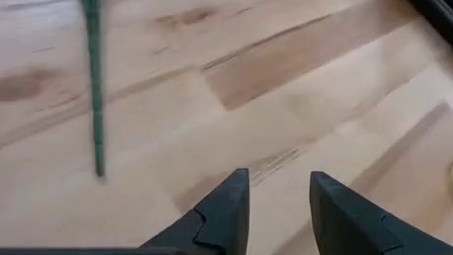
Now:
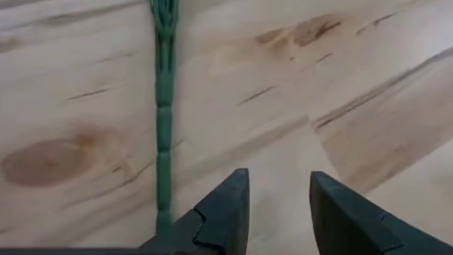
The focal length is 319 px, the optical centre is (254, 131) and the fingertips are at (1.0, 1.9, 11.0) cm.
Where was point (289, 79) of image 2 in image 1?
[180, 43]
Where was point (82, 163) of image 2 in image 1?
[39, 88]
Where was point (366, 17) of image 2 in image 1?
[233, 8]
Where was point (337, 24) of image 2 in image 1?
[212, 12]
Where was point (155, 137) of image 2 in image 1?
[89, 74]
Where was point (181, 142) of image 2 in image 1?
[107, 77]
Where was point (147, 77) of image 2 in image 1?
[82, 40]
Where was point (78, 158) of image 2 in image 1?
[36, 86]
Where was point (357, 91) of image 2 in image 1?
[228, 50]
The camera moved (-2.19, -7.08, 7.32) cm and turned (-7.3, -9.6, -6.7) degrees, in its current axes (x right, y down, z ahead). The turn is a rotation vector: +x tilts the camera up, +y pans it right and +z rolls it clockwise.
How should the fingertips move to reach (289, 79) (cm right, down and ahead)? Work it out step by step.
In image 1: (180, 43)
Lens distortion: small
Corrected for the turn = (180, 43) rotated by (7.3, 9.6, 6.7) degrees = (246, -5)
Shift in y = -5 - 79 = -84 px
Pixels from centre = -5 - 131 = -136 px
Depth = (focal length * move down - pixels from centre * move ahead) / shift = (319 * (-7.08) - (-136) * 7.32) / (-84) = (-2258.52 - (-995.52)) / (-84) = -1263 / (-84) = 15.0 cm
Right of the camera = (x - centre x) * depth / focal length = (289 - 254) * 15.0 / 319 = 1.6 cm
Down from the camera = (y - centre y) * depth / focal length = (79 - 131) * 15.0 / 319 = -2.4 cm
Offset = (right, down, depth) - fingertips = (1.6, -2.4, 15.0) - (1.0, 1.9, 11.0) = (0.6, -4.3, 4.0) cm
Between the fingers? no
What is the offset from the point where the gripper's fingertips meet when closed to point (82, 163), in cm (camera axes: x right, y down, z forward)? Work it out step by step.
In image 1: (39, 88)
Lens distortion: small
Corrected for the turn = (39, 88) rotated by (7.3, 9.6, 6.7) degrees = (113, 31)
Shift in y = 31 - 163 = -132 px
Pixels from centre = 31 - 131 = -100 px
Depth = (focal length * move down - pixels from centre * move ahead) / shift = (319 * (-7.08) - (-100) * 7.32) / (-132) = (-2258.52 - (-732)) / (-132) = -1526.52 / (-132) = 11.6 cm
Right of the camera = (x - centre x) * depth / focal length = (82 - 254) * 11.6 / 319 = -6.3 cm
Down from the camera = (y - centre y) * depth / focal length = (163 - 131) * 11.6 / 319 = 1.2 cm
Offset = (right, down, depth) - fingertips = (-6.3, 1.2, 11.6) - (1.0, 1.9, 11.0) = (-7.3, -0.7, 0.6) cm
Between the fingers? no
